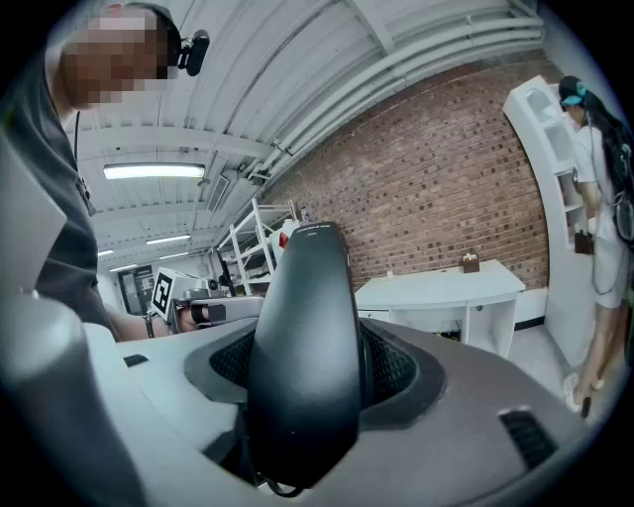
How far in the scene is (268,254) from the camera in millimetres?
1688

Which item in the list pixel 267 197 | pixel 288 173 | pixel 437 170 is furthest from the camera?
pixel 267 197

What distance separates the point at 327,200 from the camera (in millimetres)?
1840

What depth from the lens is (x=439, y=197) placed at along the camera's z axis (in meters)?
1.05

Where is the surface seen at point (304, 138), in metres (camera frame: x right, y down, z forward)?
(-0.115, -1.312, 1.537)

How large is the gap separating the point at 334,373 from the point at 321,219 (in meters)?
1.95

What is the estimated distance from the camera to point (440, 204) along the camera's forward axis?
3.468ft

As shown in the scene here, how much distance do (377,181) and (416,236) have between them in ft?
2.19

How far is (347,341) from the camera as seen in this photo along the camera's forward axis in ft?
0.25

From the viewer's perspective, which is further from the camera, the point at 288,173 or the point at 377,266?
the point at 288,173

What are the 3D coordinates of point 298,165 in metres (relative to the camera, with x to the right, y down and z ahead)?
(-0.233, -1.228, 2.050)

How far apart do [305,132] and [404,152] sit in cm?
113.2

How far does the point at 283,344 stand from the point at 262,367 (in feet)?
0.07

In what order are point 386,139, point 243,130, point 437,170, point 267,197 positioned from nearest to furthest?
point 437,170
point 386,139
point 243,130
point 267,197

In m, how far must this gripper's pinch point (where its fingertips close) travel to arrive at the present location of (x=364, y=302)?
1.09

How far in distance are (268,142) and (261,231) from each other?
139.7 centimetres

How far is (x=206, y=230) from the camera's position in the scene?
4.14 m

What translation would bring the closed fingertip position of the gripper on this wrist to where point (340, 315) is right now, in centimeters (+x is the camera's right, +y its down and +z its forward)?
(2.3, -1.0, -1.7)

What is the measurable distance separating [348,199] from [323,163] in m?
0.61

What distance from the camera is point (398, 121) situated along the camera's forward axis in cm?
109.7

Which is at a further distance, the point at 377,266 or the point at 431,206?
the point at 377,266

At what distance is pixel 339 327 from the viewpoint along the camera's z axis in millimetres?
83

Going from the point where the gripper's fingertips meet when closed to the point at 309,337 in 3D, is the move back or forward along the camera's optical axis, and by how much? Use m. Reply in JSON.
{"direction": "back", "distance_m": 0.026}

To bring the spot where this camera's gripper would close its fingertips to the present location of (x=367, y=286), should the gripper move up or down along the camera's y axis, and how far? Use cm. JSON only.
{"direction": "down", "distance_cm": 32.7}

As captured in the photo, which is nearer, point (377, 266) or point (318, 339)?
point (318, 339)

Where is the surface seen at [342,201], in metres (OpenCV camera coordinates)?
(0.331, -0.555, 1.708)

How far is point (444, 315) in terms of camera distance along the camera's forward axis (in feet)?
3.56
